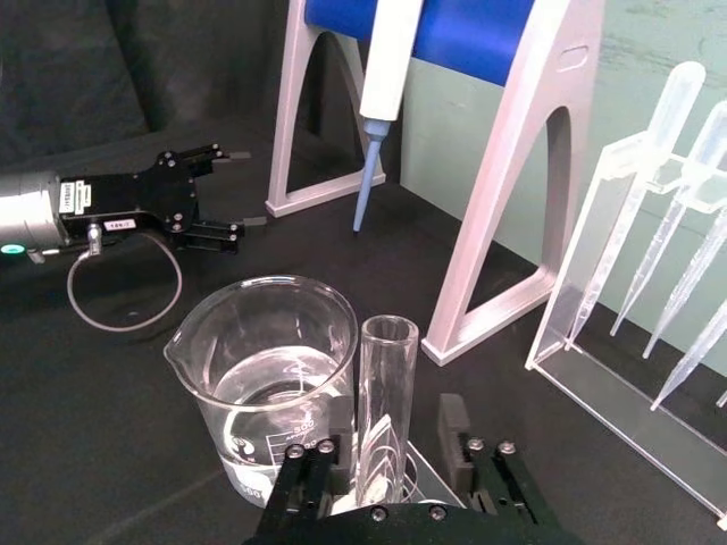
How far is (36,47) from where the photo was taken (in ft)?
1.934

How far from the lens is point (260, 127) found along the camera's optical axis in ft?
2.411

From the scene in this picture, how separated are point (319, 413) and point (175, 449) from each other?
15.1 cm

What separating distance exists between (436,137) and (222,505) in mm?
801

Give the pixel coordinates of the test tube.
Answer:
(387, 386)

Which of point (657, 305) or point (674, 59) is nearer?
point (674, 59)

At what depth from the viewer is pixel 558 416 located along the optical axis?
327mm

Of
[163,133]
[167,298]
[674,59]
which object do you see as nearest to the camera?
[167,298]

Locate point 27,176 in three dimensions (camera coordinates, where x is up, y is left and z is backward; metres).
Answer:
(0.070, 0.243, -0.322)

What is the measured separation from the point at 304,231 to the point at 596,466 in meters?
0.363

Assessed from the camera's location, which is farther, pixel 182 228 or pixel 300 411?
pixel 182 228

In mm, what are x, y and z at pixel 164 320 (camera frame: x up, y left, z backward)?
(-43, 180, -404)

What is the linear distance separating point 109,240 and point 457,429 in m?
0.321

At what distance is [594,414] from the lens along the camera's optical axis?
326 millimetres

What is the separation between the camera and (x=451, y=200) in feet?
3.175

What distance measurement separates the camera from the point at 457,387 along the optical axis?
0.350 metres

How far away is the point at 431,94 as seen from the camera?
0.868m

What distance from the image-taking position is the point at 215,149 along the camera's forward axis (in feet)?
1.298
